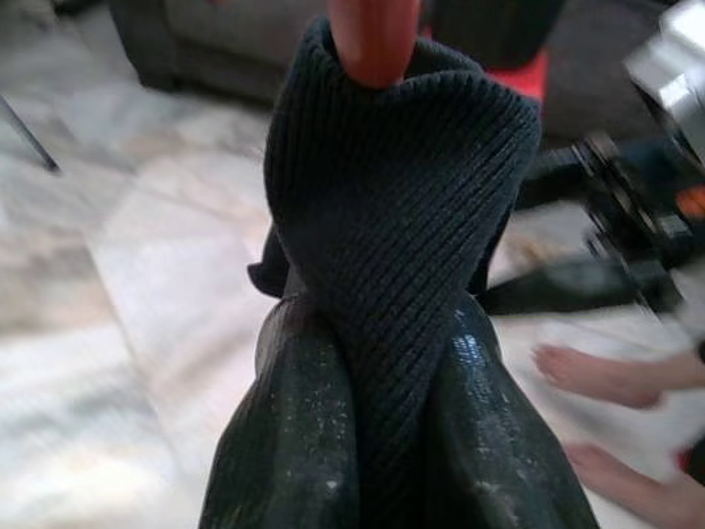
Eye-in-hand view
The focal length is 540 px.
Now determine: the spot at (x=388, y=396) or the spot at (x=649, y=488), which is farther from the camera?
The spot at (x=649, y=488)
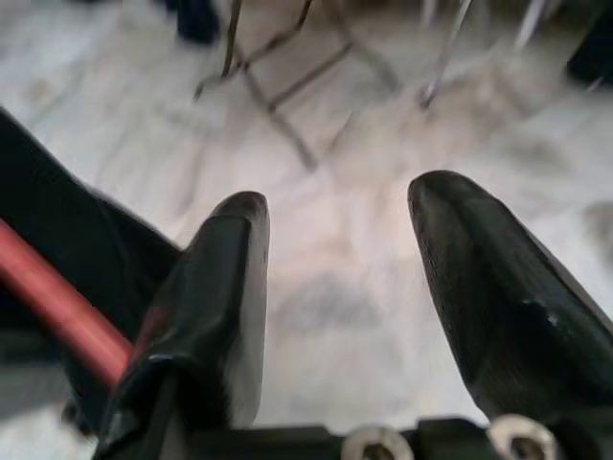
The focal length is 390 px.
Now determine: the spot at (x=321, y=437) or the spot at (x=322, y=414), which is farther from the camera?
The spot at (x=322, y=414)
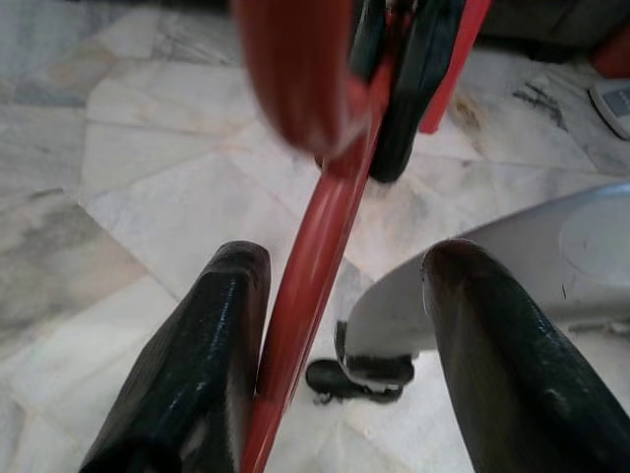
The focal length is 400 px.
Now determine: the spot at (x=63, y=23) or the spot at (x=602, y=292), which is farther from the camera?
The spot at (x=63, y=23)
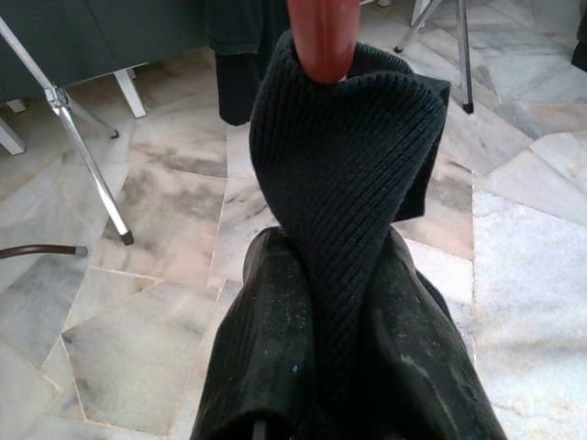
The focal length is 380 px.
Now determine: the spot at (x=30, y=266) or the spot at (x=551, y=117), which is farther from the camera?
The spot at (x=551, y=117)
